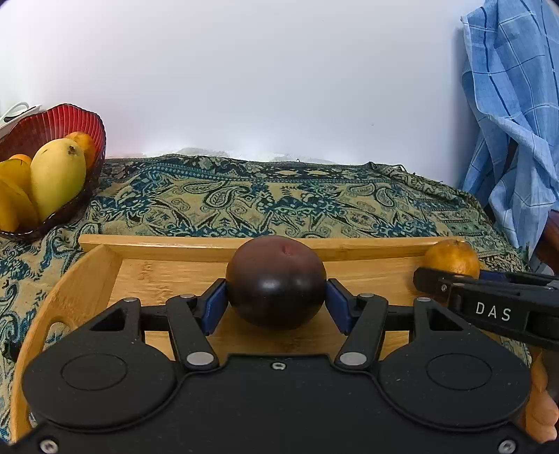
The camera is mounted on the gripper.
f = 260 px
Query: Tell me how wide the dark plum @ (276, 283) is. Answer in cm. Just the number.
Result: 5.5
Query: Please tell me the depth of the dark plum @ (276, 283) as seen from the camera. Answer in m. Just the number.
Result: 0.128
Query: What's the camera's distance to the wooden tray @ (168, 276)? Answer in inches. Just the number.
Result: 7.3
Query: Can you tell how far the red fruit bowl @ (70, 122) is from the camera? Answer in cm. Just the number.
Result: 27.3
